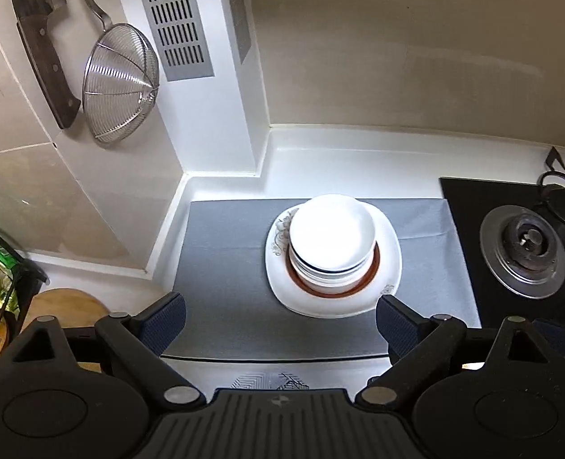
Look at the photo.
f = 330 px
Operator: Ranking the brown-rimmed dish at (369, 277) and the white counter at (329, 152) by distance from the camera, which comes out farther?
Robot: The white counter
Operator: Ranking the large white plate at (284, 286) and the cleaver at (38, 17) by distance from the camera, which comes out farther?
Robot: The large white plate
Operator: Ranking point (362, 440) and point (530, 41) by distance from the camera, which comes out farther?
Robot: Point (530, 41)
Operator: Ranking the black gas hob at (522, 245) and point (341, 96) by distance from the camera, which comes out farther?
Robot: Point (341, 96)
